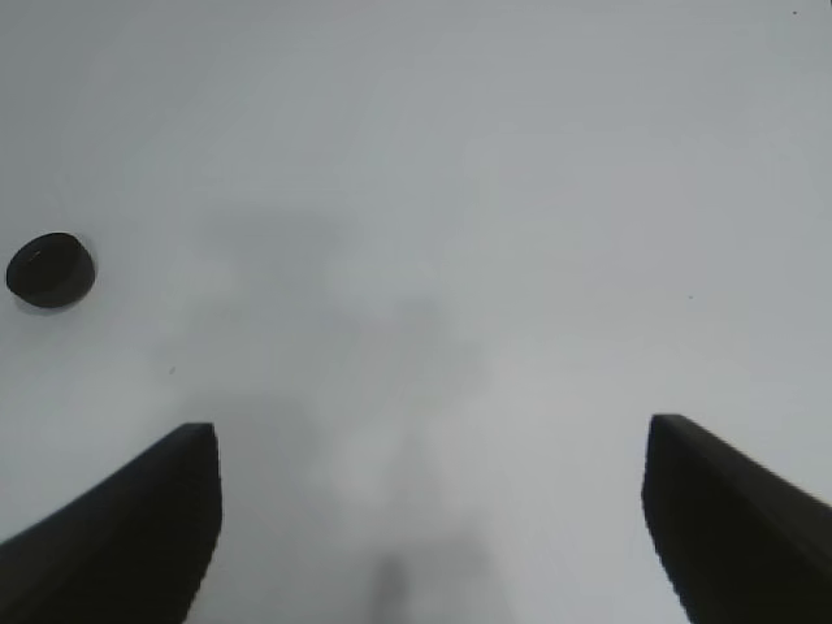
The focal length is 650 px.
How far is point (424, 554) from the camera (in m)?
0.32
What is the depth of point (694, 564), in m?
0.10
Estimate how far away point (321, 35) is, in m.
0.51
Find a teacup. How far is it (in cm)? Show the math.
Location: (50, 268)
Edge pixels: (24, 245), (79, 300)
Size in pixels = sqrt((79 - 24)^2 + (300 - 245)^2) = 78 px
Real size: about 4.6 cm
Depth = focal length * real size / size in pixels = 650 * 4.6 / 78 = 38.3 cm
